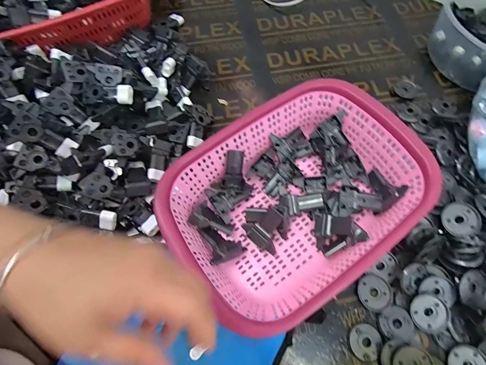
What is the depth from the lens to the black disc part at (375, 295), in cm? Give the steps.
Opposite edges: (375, 275), (375, 312)
Real size parallel to the image plane: about 4.7 cm
Size in the image = 312 - 275 = 37 px
Focal length: about 270 px
Depth = focal length * real size / size in the image = 270 * 4.7 / 37 = 34.3 cm
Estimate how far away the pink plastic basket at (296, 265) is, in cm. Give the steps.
Opposite edges: (194, 271), (407, 125)
Real size parallel to the image plane: about 33.6 cm
Size in the image = sqrt((407 - 194)^2 + (271 - 125)^2) = 258 px
Depth = focal length * real size / size in the image = 270 * 33.6 / 258 = 35.2 cm
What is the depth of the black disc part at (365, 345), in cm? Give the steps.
Opposite edges: (365, 323), (365, 362)
Real size parallel to the image plane: about 4.7 cm
Size in the image = 362 - 323 = 39 px
Depth = focal length * real size / size in the image = 270 * 4.7 / 39 = 32.5 cm
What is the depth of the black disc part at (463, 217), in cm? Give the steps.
Opposite edges: (440, 219), (481, 219)
Real size parallel to the image plane: about 5.3 cm
Size in the image = 481 - 440 = 41 px
Depth = focal length * real size / size in the image = 270 * 5.3 / 41 = 34.9 cm
